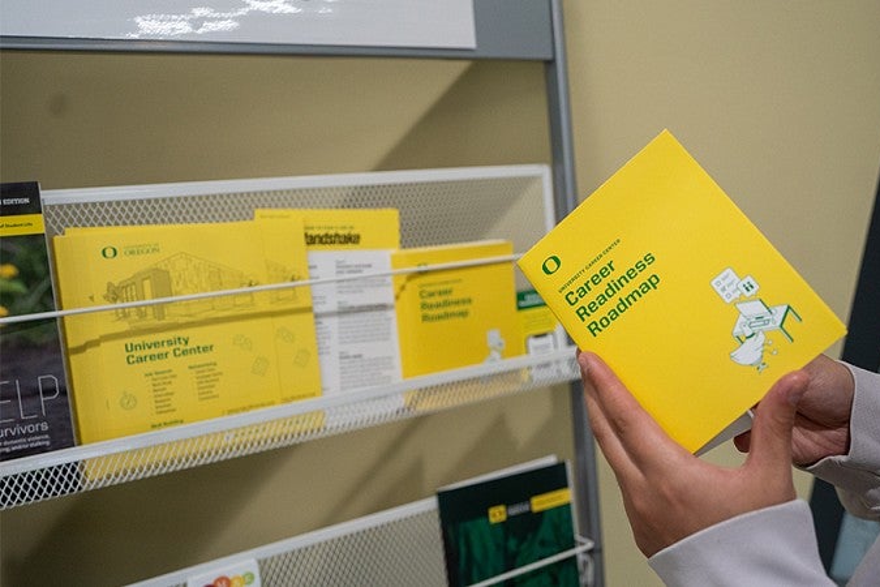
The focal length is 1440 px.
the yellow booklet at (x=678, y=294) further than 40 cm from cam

yes

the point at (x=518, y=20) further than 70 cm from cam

yes

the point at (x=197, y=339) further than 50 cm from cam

yes

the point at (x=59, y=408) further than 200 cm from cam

no

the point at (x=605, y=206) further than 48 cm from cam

yes

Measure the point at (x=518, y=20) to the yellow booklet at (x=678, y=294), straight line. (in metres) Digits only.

0.33

